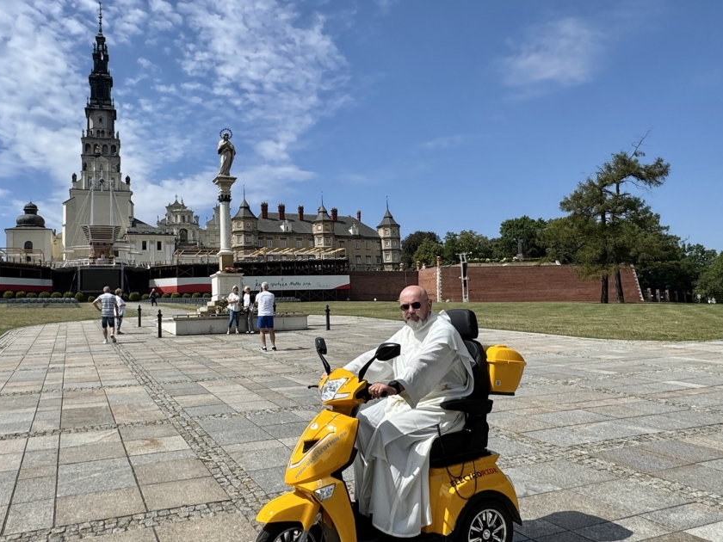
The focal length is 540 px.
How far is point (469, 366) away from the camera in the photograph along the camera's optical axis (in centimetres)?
301

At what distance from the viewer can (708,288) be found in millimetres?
83003

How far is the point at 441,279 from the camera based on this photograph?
6135 centimetres

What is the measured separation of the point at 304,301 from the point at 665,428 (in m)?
55.5

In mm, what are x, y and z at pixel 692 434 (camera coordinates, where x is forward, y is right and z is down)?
(5925, 3397, 1697)

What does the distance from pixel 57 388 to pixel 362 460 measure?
7.61 m

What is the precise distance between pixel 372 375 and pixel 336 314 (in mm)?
28713

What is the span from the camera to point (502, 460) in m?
4.96

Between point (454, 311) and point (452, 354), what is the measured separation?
1.57 ft

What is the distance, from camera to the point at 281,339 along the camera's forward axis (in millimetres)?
17091

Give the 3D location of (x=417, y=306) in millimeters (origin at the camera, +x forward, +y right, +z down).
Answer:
(3130, 314, 205)

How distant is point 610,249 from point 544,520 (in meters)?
39.4

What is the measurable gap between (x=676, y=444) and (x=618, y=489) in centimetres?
164

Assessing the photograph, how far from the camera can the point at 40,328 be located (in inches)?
850

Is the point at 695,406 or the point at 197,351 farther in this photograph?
the point at 197,351

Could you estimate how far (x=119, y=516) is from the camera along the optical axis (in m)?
3.63

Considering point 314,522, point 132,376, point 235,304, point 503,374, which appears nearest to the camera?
point 314,522

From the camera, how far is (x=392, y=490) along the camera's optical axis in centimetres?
279

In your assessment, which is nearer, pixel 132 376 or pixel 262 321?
pixel 132 376

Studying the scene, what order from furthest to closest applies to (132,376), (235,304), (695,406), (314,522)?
(235,304) > (132,376) > (695,406) > (314,522)

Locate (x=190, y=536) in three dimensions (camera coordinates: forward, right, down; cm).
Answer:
(333, -107, 167)

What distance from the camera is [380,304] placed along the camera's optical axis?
4696cm

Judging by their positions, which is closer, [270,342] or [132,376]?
[132,376]
